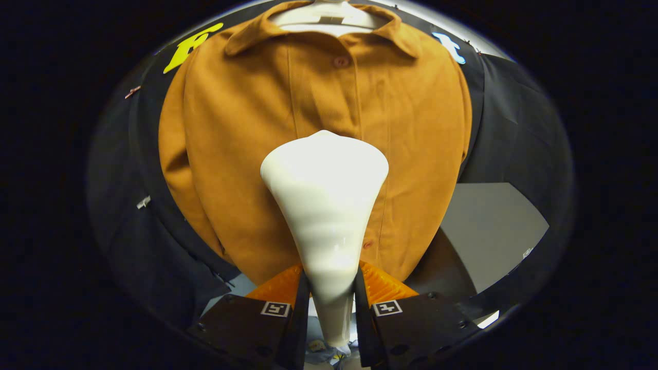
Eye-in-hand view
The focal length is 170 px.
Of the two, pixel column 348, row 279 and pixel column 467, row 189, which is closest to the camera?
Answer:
pixel column 348, row 279
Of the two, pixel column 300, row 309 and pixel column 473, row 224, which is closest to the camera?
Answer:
pixel column 300, row 309
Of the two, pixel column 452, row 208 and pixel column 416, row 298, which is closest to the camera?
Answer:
pixel column 416, row 298
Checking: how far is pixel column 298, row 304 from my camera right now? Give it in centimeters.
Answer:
7.4
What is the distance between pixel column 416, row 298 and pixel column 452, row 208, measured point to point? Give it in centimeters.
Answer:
22.5
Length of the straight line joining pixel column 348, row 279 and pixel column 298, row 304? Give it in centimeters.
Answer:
4.5
